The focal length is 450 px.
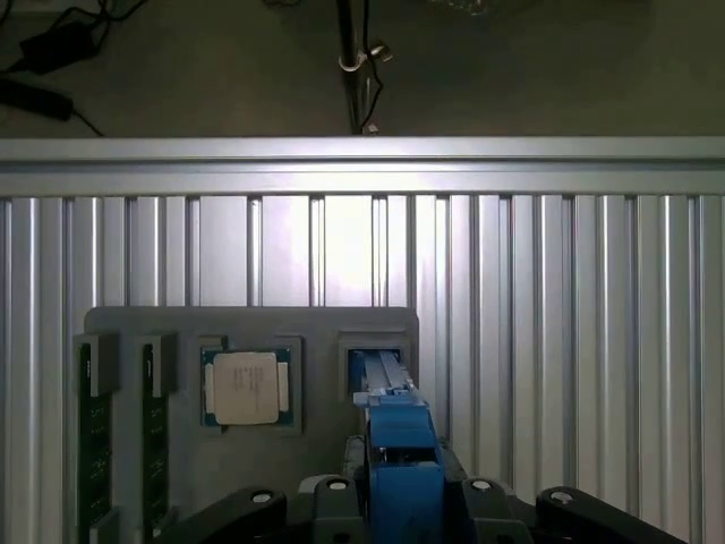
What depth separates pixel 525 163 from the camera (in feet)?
0.930

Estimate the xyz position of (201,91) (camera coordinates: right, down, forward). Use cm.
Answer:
(-40.6, -47.0, 112.0)

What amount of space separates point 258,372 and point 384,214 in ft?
0.402

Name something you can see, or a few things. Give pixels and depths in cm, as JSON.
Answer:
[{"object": "table", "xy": [341, 255], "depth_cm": 28.1}, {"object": "disk", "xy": [399, 444], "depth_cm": 11.6}]

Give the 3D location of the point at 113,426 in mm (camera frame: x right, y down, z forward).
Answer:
(-151, 91, 269)

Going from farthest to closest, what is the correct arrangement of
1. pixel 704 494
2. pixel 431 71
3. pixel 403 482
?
1. pixel 431 71
2. pixel 704 494
3. pixel 403 482

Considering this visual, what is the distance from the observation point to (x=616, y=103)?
109.5 cm

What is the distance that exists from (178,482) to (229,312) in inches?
4.25

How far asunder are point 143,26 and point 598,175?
4.089 feet

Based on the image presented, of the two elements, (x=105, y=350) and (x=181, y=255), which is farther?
(x=181, y=255)

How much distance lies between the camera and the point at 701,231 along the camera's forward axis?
283 mm

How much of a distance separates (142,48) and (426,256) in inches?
46.61

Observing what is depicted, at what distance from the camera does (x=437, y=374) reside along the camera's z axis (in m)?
0.279

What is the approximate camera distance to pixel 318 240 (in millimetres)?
282

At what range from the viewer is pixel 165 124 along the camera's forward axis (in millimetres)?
1116

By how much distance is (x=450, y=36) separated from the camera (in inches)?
43.13

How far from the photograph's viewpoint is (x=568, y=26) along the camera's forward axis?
1105mm

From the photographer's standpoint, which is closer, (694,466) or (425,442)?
(425,442)
